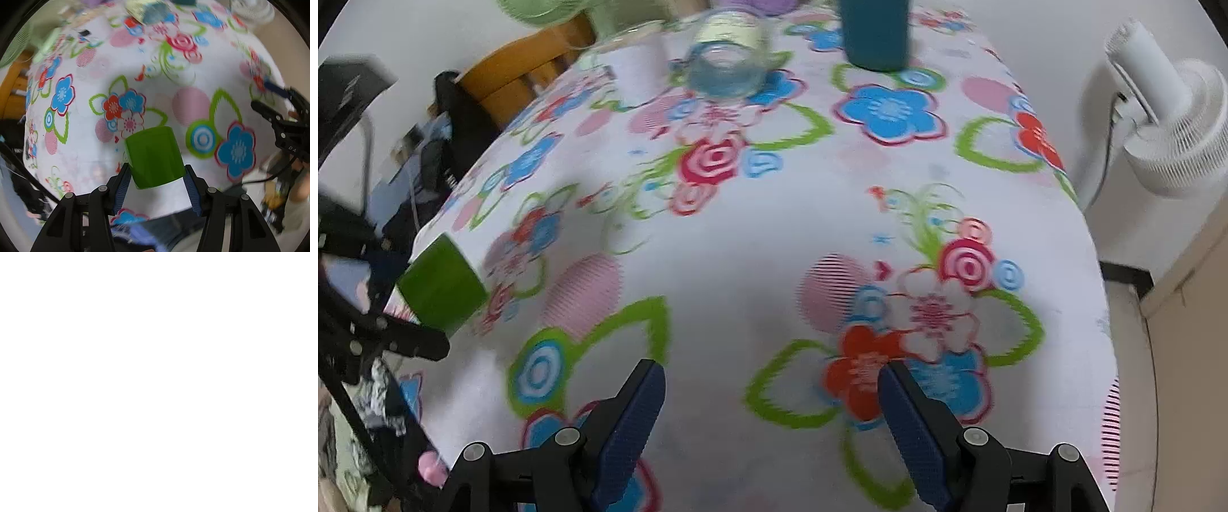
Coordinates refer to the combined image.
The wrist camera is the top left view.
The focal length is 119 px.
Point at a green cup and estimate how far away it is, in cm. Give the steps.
Pixel: (153, 158)
Endpoints: (146, 129), (162, 185)
Size in pixels = √((162 − 146)² + (185 − 129)²) = 58 px
True size ≈ 4.8 cm
Distance = focal length × true size / size in pixels = 119 × 4.8 / 58 = 9.8 cm
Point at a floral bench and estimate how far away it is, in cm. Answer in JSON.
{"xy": [194, 108], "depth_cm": 15.9}
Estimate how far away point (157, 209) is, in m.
0.165
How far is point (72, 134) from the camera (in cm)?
17.9
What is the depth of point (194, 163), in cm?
16.0
